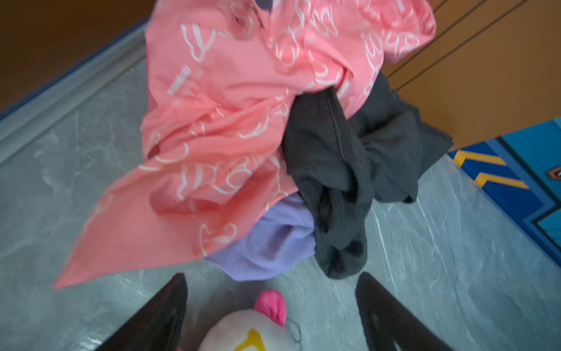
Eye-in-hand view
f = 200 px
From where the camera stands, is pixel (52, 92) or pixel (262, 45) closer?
pixel (262, 45)
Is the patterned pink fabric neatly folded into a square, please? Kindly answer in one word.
No
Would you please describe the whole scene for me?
Several pieces of fabric lie crumpled together on a grey surface, including a patterned pink one, a dark one and a purple one. A white item with pink and yellow parts is partly visible near the bottom edge, between two dark, blurred shapes. Brown panels and a blue and yellow patterned item can be seen toward the edges.
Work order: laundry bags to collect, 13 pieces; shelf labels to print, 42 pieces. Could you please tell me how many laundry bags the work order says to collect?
13 pieces
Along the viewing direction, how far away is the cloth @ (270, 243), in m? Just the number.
0.222
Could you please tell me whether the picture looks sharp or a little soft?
The picture looks a little soft and blurry.
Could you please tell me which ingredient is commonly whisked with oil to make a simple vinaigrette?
Vinegar
